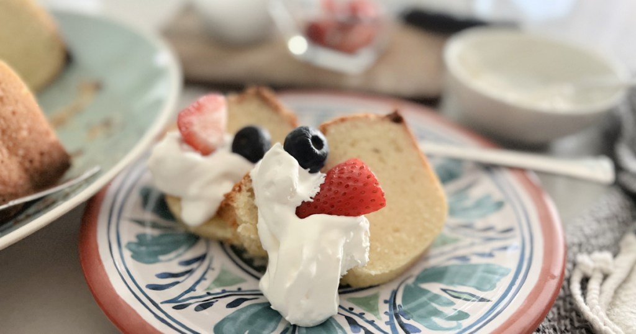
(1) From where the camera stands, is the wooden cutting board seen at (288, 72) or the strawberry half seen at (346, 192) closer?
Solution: the strawberry half
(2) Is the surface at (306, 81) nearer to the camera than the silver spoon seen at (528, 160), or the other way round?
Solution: the silver spoon seen at (528, 160)
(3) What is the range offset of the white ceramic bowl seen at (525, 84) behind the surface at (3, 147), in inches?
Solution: approx. 5.2 inches
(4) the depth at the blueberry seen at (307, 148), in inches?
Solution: approx. 11.8 inches
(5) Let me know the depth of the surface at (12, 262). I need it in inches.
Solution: approx. 12.6 inches
